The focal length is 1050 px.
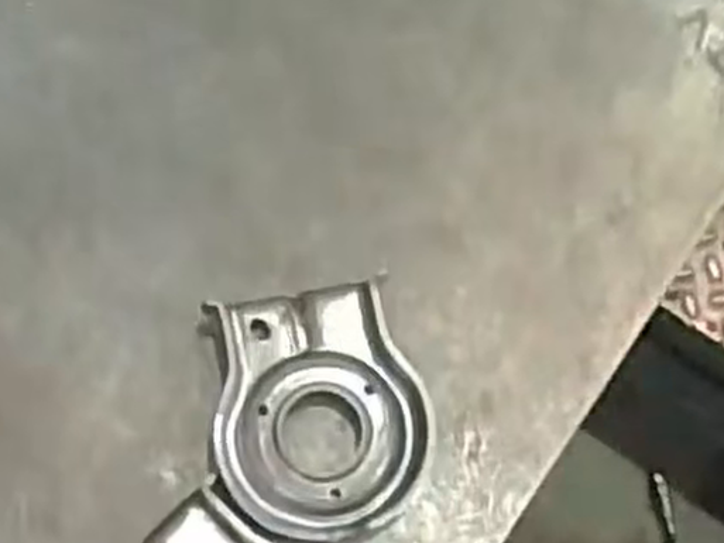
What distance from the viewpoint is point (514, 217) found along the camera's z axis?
571 millimetres

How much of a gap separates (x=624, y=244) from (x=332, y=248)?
0.521 feet

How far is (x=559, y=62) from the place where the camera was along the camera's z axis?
2.003ft

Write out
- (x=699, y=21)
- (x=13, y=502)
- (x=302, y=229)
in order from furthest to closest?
(x=699, y=21) > (x=302, y=229) > (x=13, y=502)

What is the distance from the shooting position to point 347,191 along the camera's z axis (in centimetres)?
57.1

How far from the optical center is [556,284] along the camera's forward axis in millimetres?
560

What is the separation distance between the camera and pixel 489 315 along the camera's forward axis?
548mm

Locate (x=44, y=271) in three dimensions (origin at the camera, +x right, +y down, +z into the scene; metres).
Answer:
(-0.166, 0.000, 0.548)

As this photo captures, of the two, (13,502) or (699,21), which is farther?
(699,21)

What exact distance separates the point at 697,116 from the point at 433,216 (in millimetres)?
165

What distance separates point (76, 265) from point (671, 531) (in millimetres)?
937

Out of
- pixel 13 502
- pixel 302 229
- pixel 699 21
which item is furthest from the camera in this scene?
pixel 699 21

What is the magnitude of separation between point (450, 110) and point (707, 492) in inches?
32.02

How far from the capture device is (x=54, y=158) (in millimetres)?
569

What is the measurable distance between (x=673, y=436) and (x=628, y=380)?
0.084 metres

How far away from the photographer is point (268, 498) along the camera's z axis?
1.614 ft

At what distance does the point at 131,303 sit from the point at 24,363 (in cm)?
6.1

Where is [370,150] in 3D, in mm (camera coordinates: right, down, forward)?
(5, -67, 584)

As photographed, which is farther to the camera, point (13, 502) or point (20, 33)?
point (20, 33)

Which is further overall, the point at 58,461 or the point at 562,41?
the point at 562,41

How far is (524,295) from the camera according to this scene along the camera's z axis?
21.89 inches

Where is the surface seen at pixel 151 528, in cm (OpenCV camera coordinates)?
(-9.9, 12.1, 49.7)

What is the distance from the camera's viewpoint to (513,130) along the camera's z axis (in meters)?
0.593
